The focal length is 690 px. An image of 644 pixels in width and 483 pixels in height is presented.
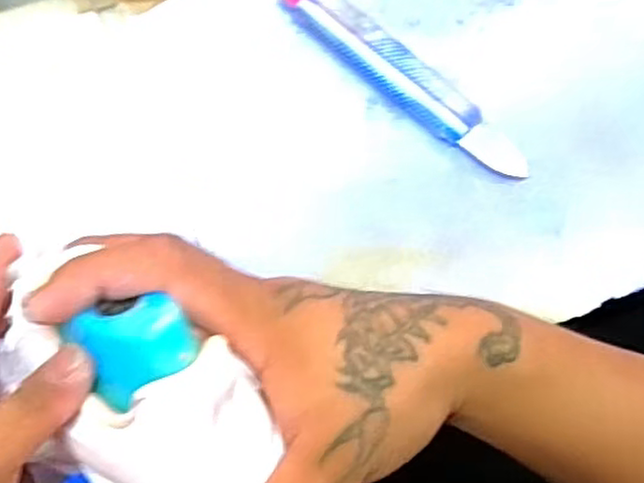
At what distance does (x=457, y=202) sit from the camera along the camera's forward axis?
0.386 metres

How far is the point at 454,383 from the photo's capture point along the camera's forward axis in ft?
0.857

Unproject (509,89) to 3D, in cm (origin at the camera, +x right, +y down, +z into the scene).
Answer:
(10.8, -8.6, 39.3)

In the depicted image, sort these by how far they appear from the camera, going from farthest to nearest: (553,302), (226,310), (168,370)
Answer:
1. (553,302)
2. (226,310)
3. (168,370)

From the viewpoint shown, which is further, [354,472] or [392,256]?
[392,256]

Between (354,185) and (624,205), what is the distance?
0.158 meters

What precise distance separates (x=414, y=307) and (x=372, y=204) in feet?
0.428

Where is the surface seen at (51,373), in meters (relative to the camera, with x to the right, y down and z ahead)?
(-0.090, 0.045, 0.238)

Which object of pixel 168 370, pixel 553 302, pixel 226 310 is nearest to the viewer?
pixel 168 370

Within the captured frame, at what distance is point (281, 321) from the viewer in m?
0.250

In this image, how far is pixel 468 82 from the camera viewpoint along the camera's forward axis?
394mm

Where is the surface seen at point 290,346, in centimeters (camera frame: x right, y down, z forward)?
(-1.1, 3.8, 24.8)

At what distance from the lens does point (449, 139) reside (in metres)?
0.384

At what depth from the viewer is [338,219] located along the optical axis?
0.395 m

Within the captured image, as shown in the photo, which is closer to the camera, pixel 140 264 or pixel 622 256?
pixel 140 264

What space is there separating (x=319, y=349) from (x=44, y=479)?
0.173 m

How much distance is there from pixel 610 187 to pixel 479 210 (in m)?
0.080

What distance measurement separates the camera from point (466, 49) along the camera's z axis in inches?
15.63

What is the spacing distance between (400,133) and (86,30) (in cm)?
18.4

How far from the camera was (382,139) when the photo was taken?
39.3 centimetres

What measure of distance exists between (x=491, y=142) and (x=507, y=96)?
0.099ft

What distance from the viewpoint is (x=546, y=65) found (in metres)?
0.394

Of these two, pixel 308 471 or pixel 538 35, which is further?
pixel 538 35
